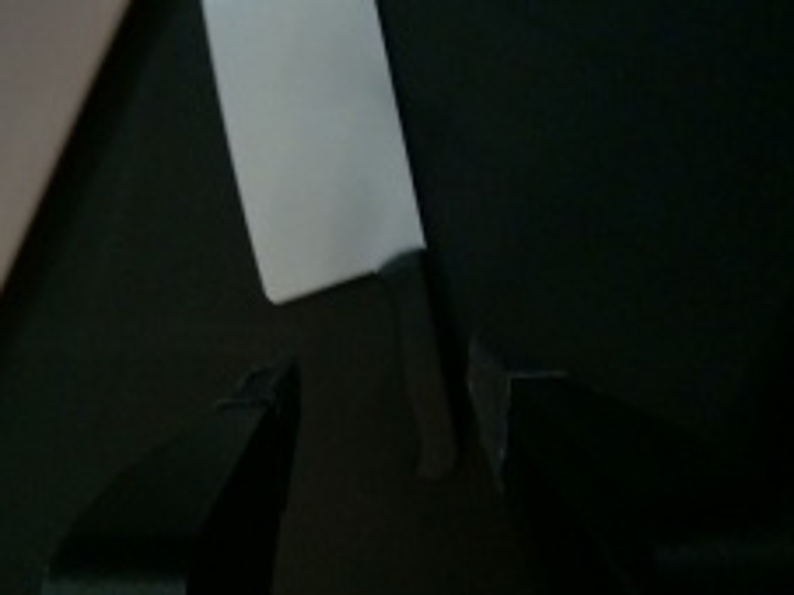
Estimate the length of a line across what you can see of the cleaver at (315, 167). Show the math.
Real span ≈ 4.7 cm
Edges: (238, 183), (403, 149)
Span in pixels = √((403 - 238)² + (183 - 149)²) = 168 px
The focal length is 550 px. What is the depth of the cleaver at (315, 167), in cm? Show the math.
Depth = focal length · real span / span in pixels = 550 · 4.7 / 168 = 15.4 cm
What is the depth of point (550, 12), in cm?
13.7
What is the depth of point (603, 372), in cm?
14.8
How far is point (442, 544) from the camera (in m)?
0.17
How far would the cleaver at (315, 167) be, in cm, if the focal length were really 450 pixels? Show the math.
Depth = focal length · real span / span in pixels = 450 · 4.7 / 168 = 12.6 cm
